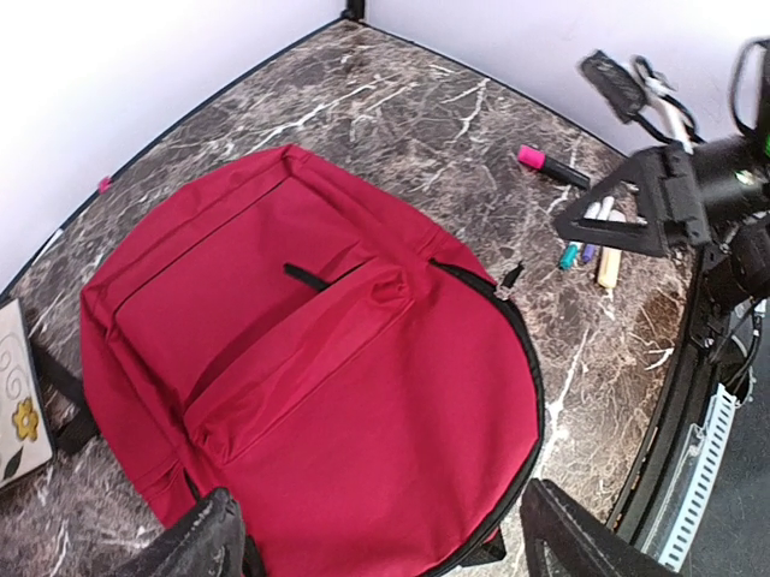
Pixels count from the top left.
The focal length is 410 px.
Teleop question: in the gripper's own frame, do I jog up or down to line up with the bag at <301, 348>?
down
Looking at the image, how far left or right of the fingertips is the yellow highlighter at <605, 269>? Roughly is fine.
26 centimetres to the right
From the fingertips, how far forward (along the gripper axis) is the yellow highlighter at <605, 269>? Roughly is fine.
around 34 centimetres
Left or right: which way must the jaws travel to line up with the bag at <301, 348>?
left
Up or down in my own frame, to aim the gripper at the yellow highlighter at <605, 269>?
down
